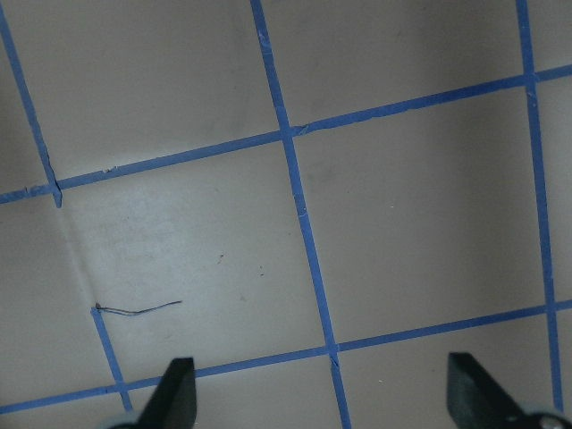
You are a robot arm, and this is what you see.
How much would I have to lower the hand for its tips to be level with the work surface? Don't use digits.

Twenty-eight centimetres.

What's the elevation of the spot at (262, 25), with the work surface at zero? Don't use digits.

Zero centimetres.

